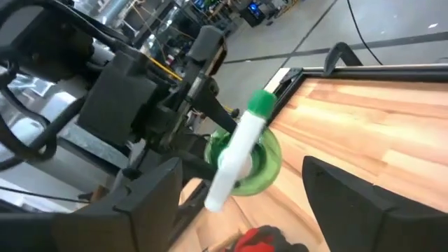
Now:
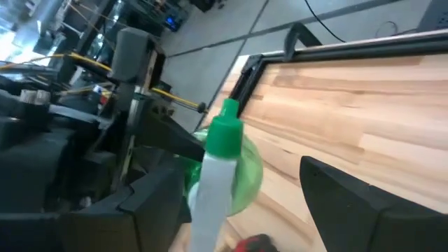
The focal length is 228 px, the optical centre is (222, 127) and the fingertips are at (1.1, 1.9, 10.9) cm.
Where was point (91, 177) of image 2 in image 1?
[155, 120]
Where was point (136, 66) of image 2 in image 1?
[208, 52]
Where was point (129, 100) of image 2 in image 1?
[194, 77]
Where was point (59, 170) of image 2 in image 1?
[151, 99]
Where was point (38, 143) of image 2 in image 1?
[141, 79]
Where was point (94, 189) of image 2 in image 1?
[155, 130]
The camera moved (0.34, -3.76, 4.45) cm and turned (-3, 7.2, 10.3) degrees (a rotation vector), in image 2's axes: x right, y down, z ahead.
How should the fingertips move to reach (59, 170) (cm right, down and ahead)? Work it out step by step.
Same point in image 1: (151, 99)
Lens distortion: small
With the camera's turn undone = (151, 99) rotated by (3, -7.2, -10.3) degrees = (112, 102)
Parallax in y = 102 - 170 = -68 px
Pixels from centre = 102 - 127 = -25 px
Depth = (focal length * move down - pixels from centre * move ahead) / parallax = (228 * (-3.76) - (-25) * 4.45) / (-68) = (-857.28 - (-111.25)) / (-68) = -746.03 / (-68) = 11.0 cm
Right of the camera = (x - centre x) * depth / focal length = (59 - 222) * 11.0 / 228 = -7.9 cm
Down from the camera = (y - centre y) * depth / focal length = (170 - 127) * 11.0 / 228 = 2.1 cm
Offset = (right, down, depth) - fingertips = (-7.9, 2.1, 11.0) - (1.1, 1.9, 10.9) = (-9.0, 0.2, 0.1) cm
Between the fingers? no
